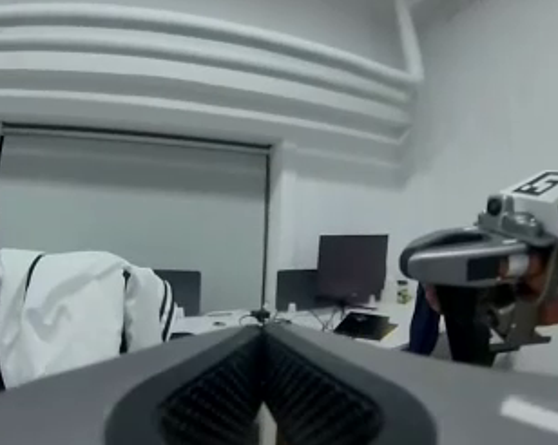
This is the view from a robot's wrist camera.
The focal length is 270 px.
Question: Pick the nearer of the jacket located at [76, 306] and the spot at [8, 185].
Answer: The jacket located at [76, 306].

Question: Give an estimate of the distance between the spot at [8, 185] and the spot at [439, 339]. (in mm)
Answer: Approx. 2371 millimetres.

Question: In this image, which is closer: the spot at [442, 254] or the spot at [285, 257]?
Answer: The spot at [442, 254].

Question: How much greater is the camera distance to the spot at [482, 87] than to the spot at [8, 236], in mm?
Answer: Approx. 191 millimetres.

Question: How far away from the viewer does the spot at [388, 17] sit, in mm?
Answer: Approx. 1916 millimetres.

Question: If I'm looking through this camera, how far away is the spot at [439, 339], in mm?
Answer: Approx. 1081 millimetres.

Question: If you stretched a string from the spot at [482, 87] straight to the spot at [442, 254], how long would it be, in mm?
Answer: Approx. 1786 millimetres.

